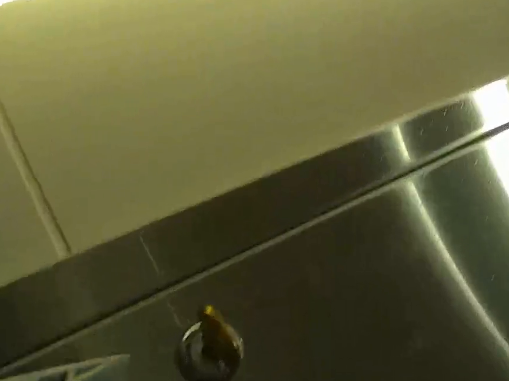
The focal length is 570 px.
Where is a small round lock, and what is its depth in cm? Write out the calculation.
Position in the image: (209, 355)
Endpoints: (185, 333), (237, 370)
Span in pixels = sqrt((237 - 185)**2 + (370 - 333)**2) = 64 px
Physical span ~ 2.2 cm
Distance from the camera = focal length * physical span / span in pixels = 570 * 2.2 / 64 = 19.6 cm
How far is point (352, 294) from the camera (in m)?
0.220
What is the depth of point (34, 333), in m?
0.176
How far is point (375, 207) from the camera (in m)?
0.241
